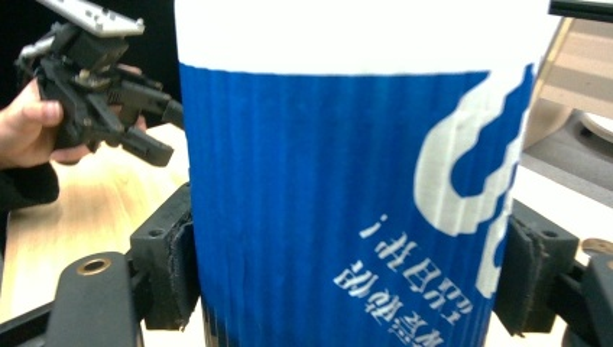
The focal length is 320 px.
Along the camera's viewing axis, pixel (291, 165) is two inches out.
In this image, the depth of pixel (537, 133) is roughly sixty-two inches.
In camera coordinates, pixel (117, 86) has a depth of twelve inches.
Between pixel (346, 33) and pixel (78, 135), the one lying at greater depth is pixel (78, 135).
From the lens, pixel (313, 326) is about two inches away.
